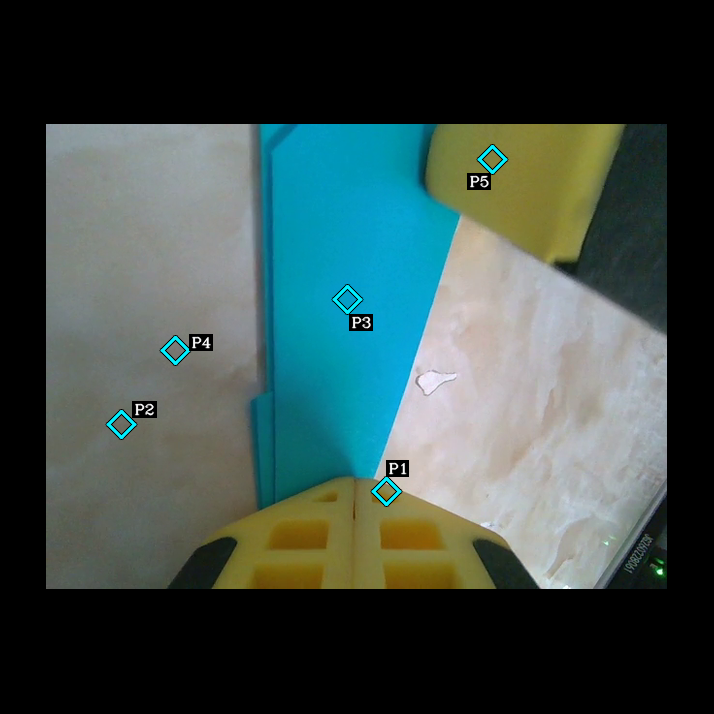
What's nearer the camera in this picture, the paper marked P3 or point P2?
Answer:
Point P2
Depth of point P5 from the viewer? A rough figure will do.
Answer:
3 inches
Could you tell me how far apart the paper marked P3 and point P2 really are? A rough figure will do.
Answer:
2 inches
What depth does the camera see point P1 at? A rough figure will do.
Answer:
3 inches
